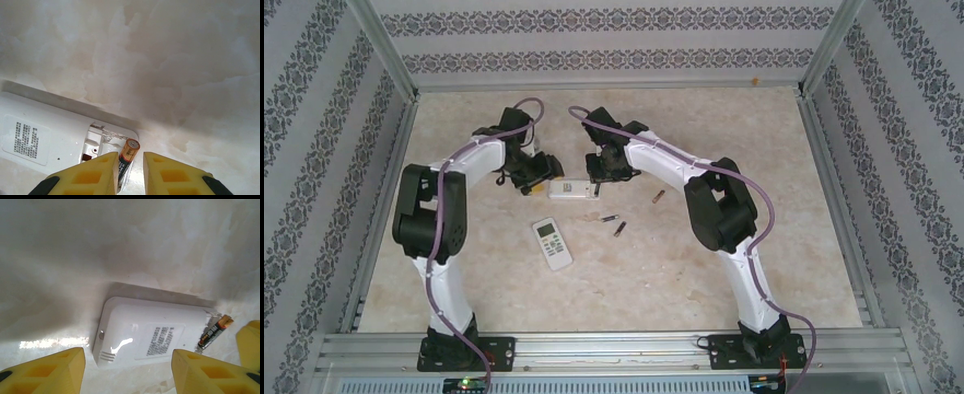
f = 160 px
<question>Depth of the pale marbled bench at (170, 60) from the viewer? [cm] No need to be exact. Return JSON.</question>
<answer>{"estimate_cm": 11}</answer>
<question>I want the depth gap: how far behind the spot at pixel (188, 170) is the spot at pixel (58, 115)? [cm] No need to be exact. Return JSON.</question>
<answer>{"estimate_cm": 5}</answer>
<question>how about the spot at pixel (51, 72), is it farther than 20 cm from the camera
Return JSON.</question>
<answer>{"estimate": false}</answer>
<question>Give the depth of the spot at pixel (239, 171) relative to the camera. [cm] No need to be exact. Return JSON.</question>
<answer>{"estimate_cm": 11}</answer>
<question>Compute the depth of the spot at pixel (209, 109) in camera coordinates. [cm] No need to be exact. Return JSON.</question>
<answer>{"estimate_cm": 11}</answer>
